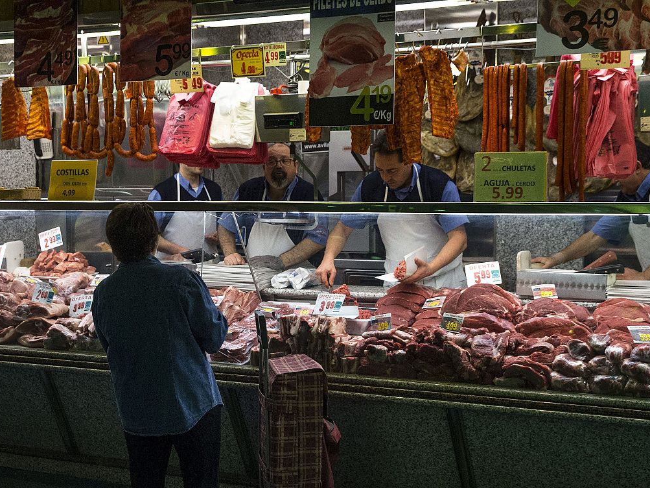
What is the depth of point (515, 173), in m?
4.012
